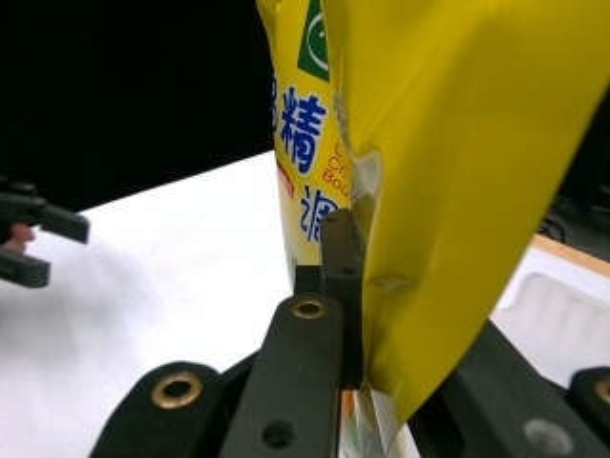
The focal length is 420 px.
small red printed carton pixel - Not found.
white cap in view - No.
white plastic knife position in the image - Not visible.
